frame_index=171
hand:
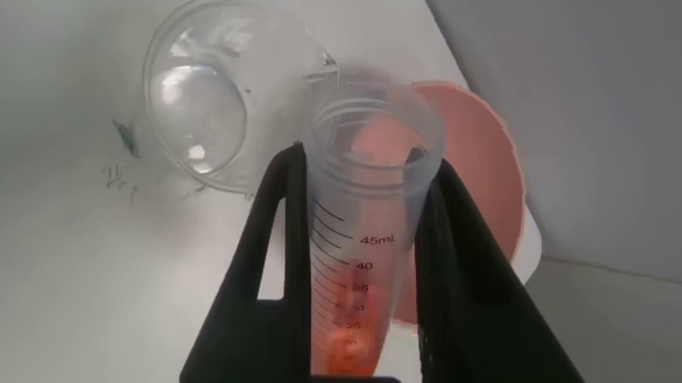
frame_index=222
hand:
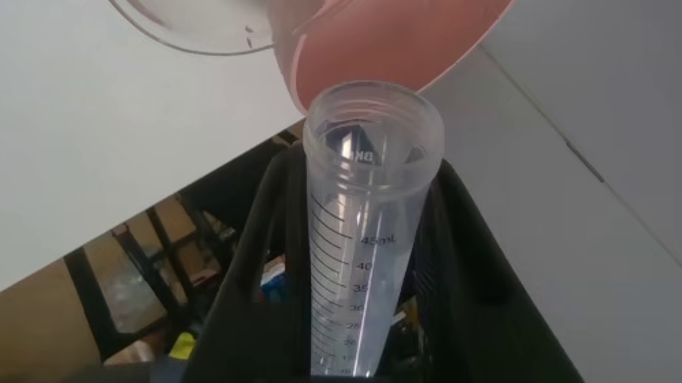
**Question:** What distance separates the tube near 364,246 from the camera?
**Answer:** 11.3 centimetres

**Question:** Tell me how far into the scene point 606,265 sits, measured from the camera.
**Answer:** 42.0 centimetres

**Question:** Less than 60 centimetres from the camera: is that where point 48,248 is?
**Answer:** yes

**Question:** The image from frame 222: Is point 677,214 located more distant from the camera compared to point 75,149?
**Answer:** yes

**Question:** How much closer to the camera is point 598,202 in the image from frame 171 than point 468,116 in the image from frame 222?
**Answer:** 13.5 centimetres

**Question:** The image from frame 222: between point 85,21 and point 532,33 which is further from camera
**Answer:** point 532,33

